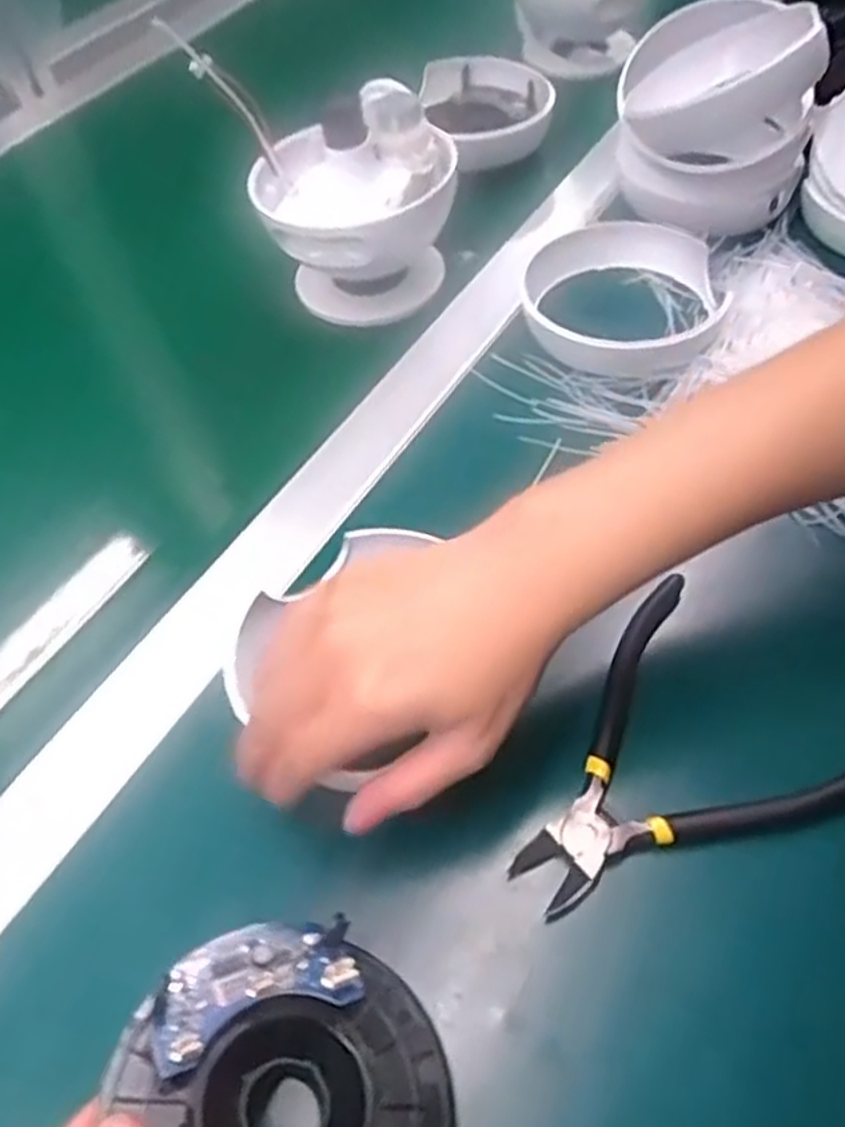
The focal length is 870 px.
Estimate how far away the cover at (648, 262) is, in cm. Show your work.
Endpoints: (521, 302), (729, 302)
Real size ≈ 12.0 cm
Apparent size = 729 - 521 = 208 px
Distance from the camera = focal length * real size / apparent size = 870 * 12.0 / 208 = 50.2 cm
